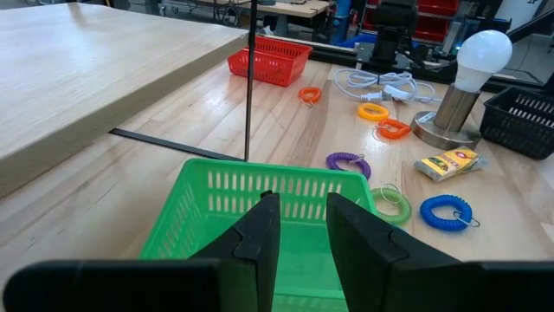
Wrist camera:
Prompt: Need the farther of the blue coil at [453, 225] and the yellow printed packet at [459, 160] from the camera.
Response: the yellow printed packet

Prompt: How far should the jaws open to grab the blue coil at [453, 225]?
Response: approx. 5.5 cm

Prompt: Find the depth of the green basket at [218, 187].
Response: approx. 25.0 cm

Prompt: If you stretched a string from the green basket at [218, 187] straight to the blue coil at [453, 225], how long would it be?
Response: approx. 23.1 cm

